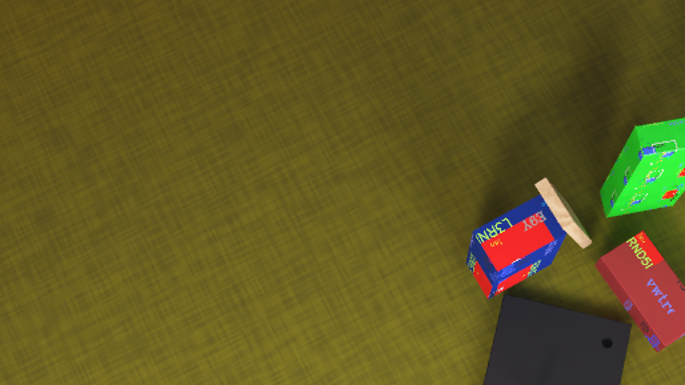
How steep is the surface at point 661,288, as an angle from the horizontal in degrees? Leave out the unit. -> 0
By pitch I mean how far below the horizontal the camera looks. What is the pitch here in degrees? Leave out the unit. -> 71
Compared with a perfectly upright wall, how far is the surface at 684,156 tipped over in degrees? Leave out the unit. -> 0
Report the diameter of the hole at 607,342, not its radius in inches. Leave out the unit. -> 0.4
